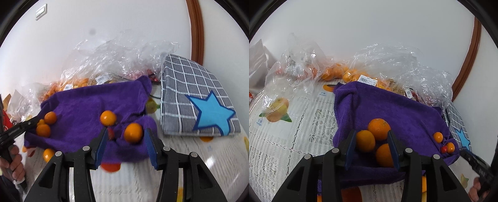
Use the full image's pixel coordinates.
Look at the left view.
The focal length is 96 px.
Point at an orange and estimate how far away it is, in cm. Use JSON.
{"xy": [133, 132], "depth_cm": 15.3}
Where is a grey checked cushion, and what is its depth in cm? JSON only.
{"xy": [194, 93], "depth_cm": 21.7}
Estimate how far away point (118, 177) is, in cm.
12.1
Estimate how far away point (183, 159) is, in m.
0.063
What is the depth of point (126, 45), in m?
0.241
